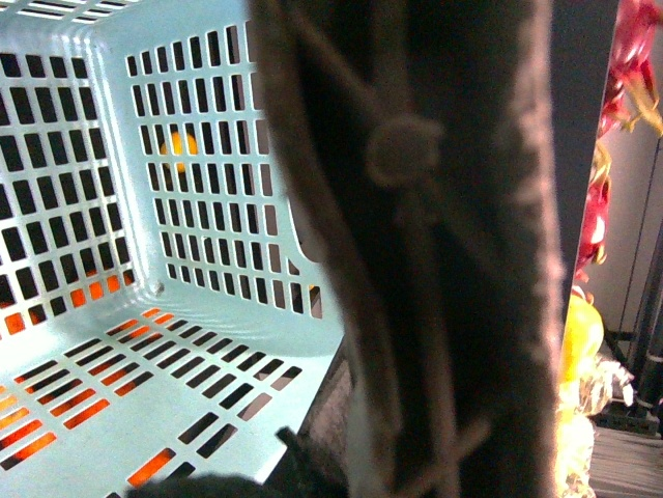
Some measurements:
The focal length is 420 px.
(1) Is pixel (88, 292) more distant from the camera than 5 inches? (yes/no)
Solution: yes
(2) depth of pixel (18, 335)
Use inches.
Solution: 11.1 inches
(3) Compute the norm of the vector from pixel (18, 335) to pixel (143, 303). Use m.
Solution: 0.088 metres
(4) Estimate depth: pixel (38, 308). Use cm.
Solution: 29.9 centimetres
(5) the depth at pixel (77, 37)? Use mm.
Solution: 279 millimetres
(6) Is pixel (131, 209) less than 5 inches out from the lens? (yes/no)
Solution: no
